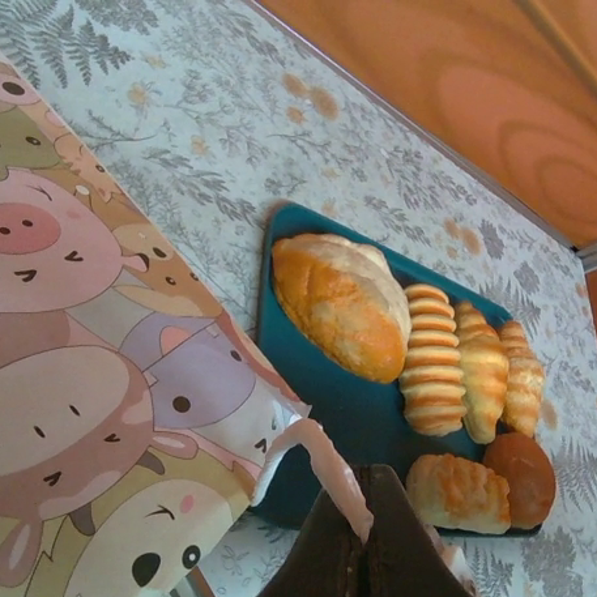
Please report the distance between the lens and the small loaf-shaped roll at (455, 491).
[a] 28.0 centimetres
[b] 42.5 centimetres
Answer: [b] 42.5 centimetres
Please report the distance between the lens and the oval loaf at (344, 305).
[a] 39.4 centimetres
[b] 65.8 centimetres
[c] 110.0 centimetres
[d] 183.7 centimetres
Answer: [a] 39.4 centimetres
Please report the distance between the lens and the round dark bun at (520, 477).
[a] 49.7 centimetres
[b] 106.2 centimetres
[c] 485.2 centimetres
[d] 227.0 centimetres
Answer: [a] 49.7 centimetres
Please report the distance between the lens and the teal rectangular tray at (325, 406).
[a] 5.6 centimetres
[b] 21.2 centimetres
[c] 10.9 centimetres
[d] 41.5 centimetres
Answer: [d] 41.5 centimetres
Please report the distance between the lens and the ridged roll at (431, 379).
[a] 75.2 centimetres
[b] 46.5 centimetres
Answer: [b] 46.5 centimetres
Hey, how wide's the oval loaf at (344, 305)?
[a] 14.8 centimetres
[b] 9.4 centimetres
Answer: [b] 9.4 centimetres
